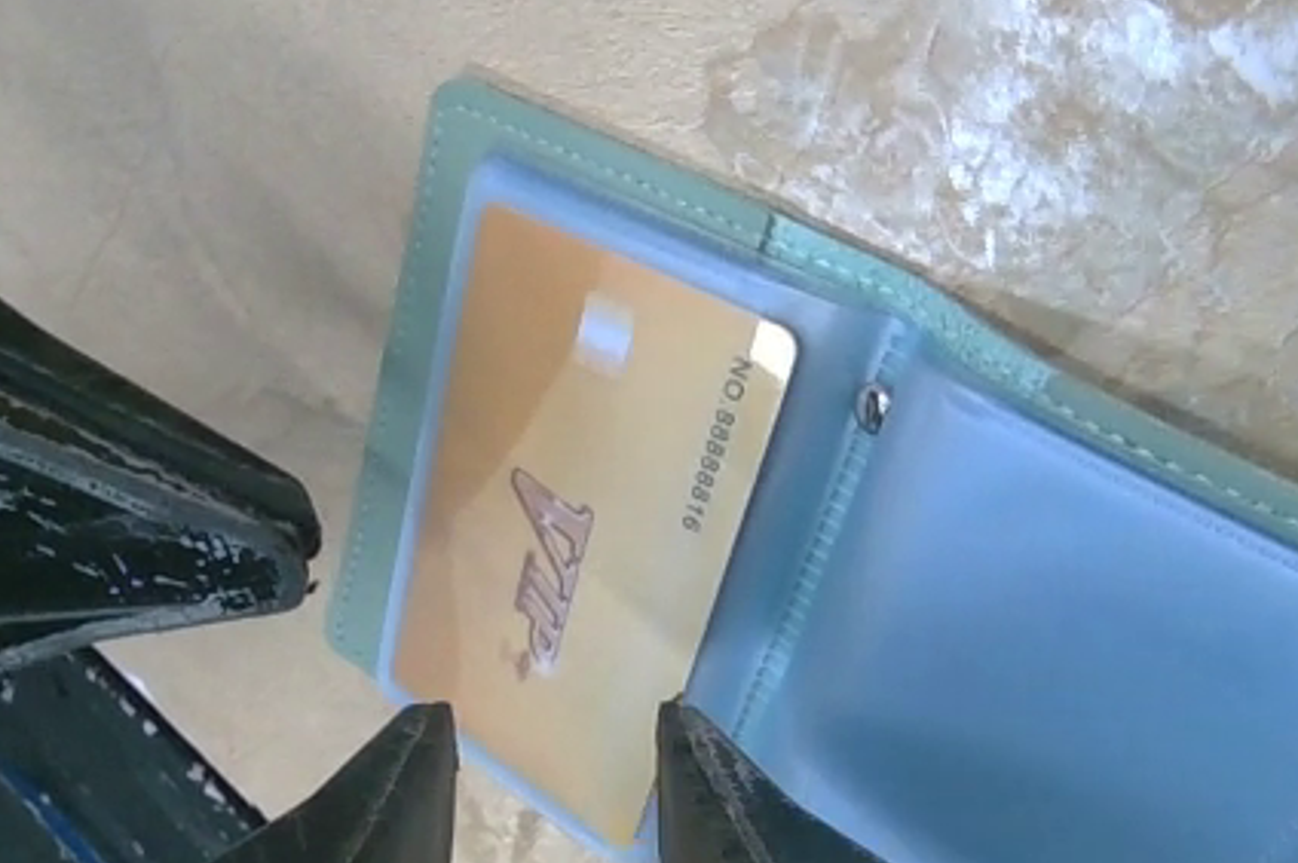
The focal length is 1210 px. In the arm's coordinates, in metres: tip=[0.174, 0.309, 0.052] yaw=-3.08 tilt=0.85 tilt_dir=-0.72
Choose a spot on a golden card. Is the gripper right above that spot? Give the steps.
Golden card: pixel (613, 393)
Where the gripper would land: (679, 664)
Error right in the image ≈ -0.012 m
Error up in the image ≈ 0.038 m
Image right, in the arm's axes = (cos(yaw), sin(yaw)) = (cos(-3.08), sin(-3.08)) = (-0.998, -0.062)
Image up, in the arm's axes = (-sin(yaw), cos(yaw)) = (0.062, -0.998)
Move = error right × image right + error up × image up = -0.012 × (-0.998, -0.062) + 0.038 × (0.062, -0.998) = (0.014, -0.037) m
New position = tip + move = (0.174, 0.309) + (0.014, -0.037) = (0.188, 0.272) m
Distance to move = √(0.014² + (-0.037)²) = 0.040 m
Lined up (within 0.02 m)? 0.040 ≥ 0.02, so no
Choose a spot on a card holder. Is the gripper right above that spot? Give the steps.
Card holder: pixel (1152, 705)
Where the gripper would land: (679, 664)
Error right in the image ≈ 0.062 m
Error up in the image ≈ 0.012 m, ignoring height (the point only appears below the landing spot because of the viewpoint)
Image right, in the arm's axes = (cos(yaw), sin(yaw)) = (cos(-3.08), sin(-3.08)) = (-0.998, -0.062)
Image up, in the arm's axes = (-sin(yaw), cos(yaw)) = (0.062, -0.998)
Move = error right × image right + error up × image up = 0.062 × (-0.998, -0.062) + 0.012 × (0.062, -0.998) = (-0.061, -0.016) m
New position = tip + move = (0.174, 0.309) + (-0.061, -0.016) = (0.113, 0.293) m
Distance to move = √((-0.061)² + (-0.016)²) = 0.063 m
Lined up (within 0.02 m)? 0.063 ≥ 0.02, so no
